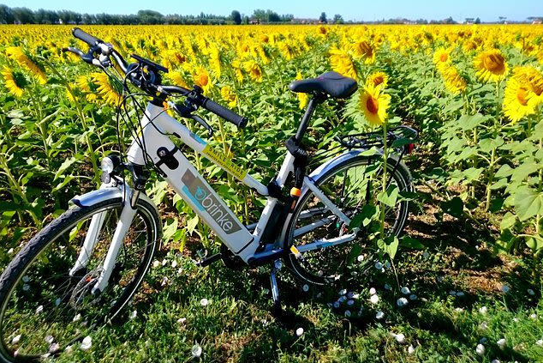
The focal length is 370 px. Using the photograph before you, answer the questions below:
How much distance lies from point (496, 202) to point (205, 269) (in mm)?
2029

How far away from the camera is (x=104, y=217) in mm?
1912

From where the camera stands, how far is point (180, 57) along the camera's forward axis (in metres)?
3.33

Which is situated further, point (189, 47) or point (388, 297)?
point (189, 47)

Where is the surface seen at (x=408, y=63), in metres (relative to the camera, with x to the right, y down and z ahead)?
(2.28, -1.98, 6.31)

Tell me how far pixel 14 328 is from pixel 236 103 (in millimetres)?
2141

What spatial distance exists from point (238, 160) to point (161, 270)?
102 centimetres

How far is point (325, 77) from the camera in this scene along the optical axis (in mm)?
2068

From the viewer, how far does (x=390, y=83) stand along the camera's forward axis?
5.11 meters

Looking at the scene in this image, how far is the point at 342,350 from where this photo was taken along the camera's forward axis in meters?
2.04

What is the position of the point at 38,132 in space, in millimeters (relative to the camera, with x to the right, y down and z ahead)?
(-2454, -514, 3850)

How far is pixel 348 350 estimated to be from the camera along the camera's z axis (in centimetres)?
204

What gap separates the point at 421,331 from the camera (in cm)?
212

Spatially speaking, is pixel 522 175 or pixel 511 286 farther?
pixel 511 286

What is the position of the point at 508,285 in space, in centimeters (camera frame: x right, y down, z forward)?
(152, 67, 243)

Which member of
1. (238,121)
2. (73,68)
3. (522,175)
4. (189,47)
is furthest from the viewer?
(73,68)

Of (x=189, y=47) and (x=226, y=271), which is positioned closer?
(x=226, y=271)

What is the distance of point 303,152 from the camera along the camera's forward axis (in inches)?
86.5

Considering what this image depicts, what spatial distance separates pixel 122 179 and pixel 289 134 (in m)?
1.57

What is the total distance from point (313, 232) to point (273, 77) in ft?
7.77

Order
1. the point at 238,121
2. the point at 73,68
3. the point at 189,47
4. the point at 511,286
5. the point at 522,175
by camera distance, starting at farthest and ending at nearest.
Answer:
the point at 73,68 > the point at 189,47 > the point at 511,286 > the point at 522,175 > the point at 238,121

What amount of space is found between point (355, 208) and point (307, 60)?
4177 millimetres

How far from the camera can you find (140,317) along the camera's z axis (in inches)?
90.1
